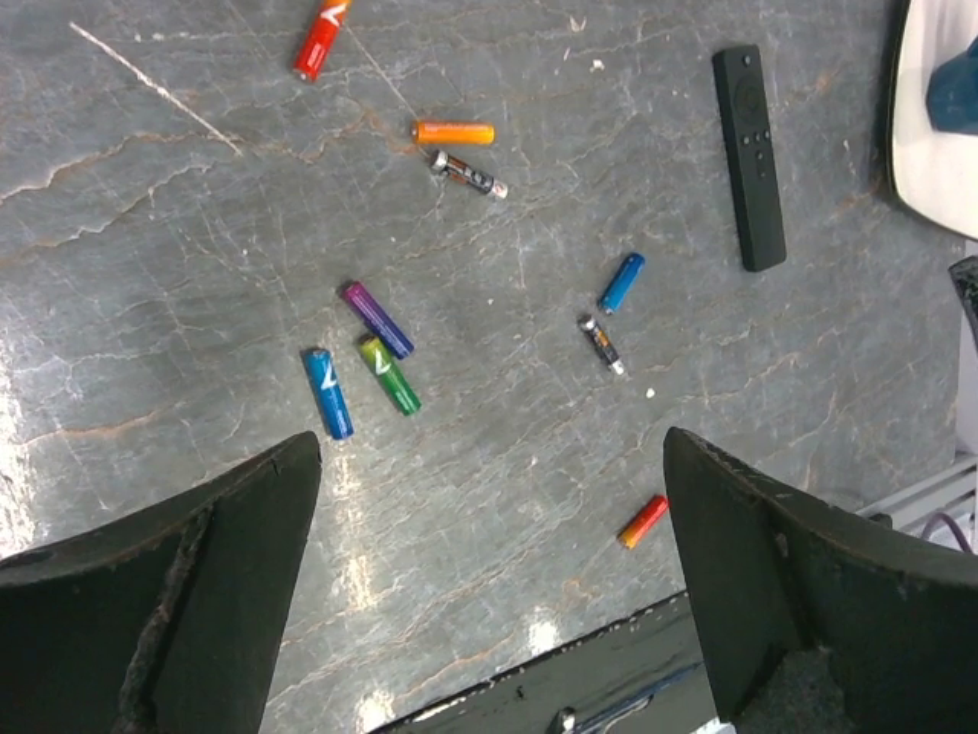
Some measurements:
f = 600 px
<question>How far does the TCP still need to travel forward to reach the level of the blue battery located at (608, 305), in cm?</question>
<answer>approx. 17.8 cm</answer>
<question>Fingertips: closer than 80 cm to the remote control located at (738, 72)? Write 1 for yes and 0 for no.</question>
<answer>1</answer>
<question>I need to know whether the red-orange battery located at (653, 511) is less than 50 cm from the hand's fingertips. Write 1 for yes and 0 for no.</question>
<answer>1</answer>
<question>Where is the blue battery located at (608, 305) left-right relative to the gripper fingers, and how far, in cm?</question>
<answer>right by 6.9 cm</answer>
